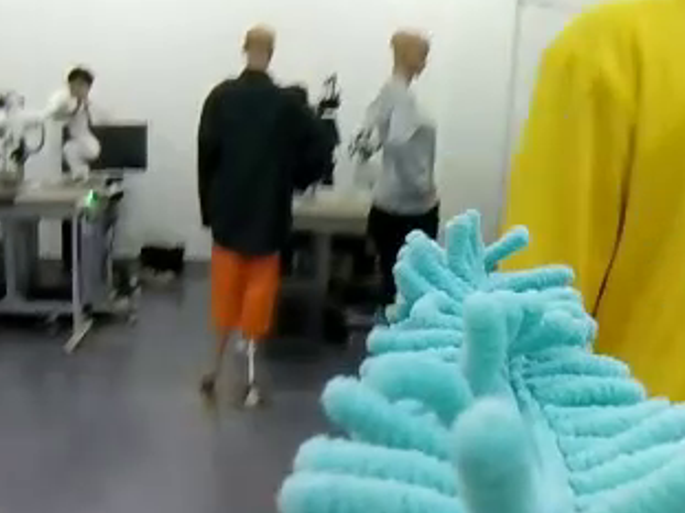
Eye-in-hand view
farther from lens, the surface at (236, 89) or the surface at (186, 348): The surface at (186, 348).
estimated depth of the surface at (117, 205): 480 cm.
sensor-to-surface at (305, 322) distance: 425 cm.
